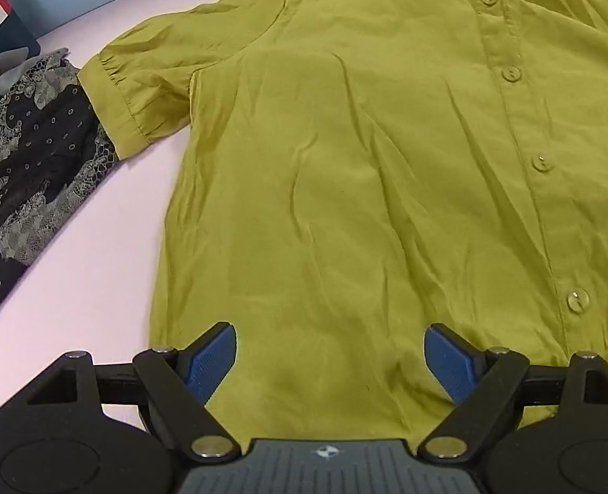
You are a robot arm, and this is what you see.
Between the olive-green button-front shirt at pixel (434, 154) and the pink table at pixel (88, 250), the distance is 22 cm.
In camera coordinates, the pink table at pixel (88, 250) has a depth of 23 cm.
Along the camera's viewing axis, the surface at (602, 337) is 15 cm out.
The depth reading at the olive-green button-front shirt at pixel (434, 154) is 19 cm.
